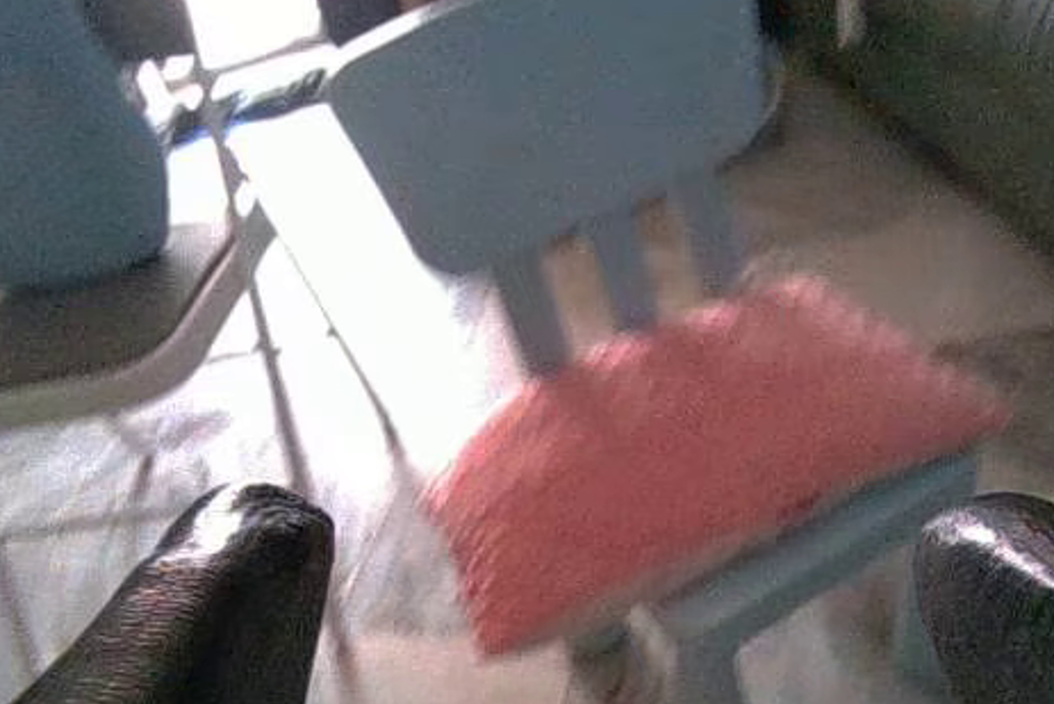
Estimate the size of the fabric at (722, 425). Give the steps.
Actual size: about 40.1 cm
Opposite edges: (453, 552), (907, 338)
Size in the image = sqrt((907 - 453)^2 + (552 - 338)^2) = 502 px
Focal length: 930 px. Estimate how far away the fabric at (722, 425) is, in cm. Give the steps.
Distance from the camera = focal length * actual size / size in the image = 930 * 40.1 / 502 = 74.3 cm
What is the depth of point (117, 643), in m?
0.07
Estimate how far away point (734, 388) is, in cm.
71.2
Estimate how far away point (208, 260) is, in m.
0.97
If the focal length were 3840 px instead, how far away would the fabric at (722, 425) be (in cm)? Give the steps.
Distance from the camera = focal length * actual size / size in the image = 3840 * 40.1 / 502 = 306.7 cm
